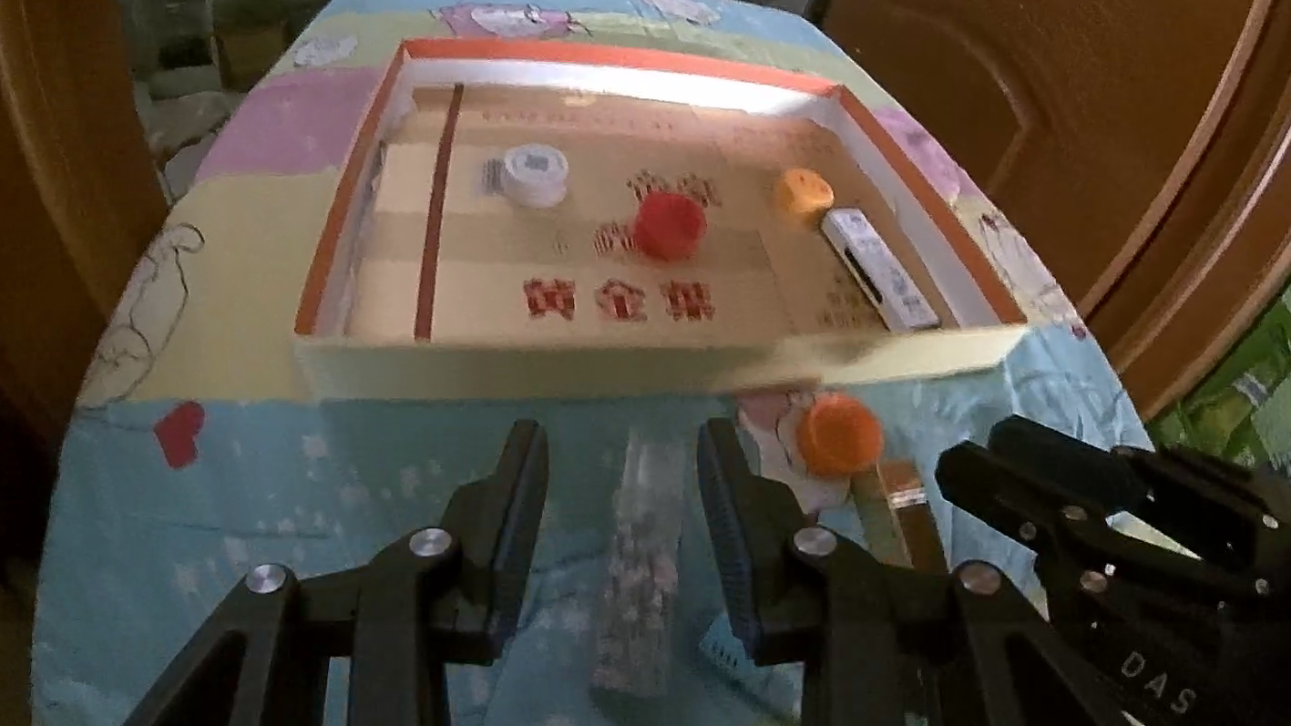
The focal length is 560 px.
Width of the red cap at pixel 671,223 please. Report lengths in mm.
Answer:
Around 29 mm, I'd say.
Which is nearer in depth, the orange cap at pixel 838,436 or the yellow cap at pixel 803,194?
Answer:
I'd say the orange cap.
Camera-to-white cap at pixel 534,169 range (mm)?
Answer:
239 mm or so.
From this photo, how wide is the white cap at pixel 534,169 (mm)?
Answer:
I'd estimate 29 mm.
